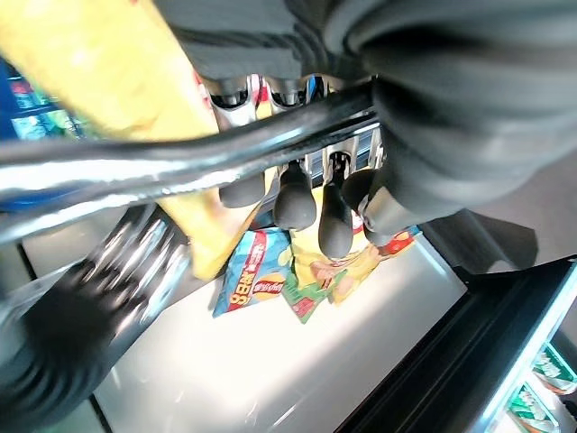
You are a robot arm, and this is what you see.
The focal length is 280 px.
The straight-line distance between the surface at x=518, y=130 and the surface at x=55, y=331 is 23 centimeters.
From the lens, the surface at x=307, y=185 is about 13 centimeters away.
The image puts the surface at x=55, y=331 at a depth of 17 centimeters.
The estimated depth of the surface at x=276, y=276 from the camera is 54 centimeters.
The distance between the lens and the surface at x=33, y=28 is 13 centimeters.
A string stretched from the surface at x=526, y=322 to the surface at x=33, y=28 would measure 66 centimeters.
In camera coordinates, the surface at x=226, y=383 has a depth of 53 centimeters.
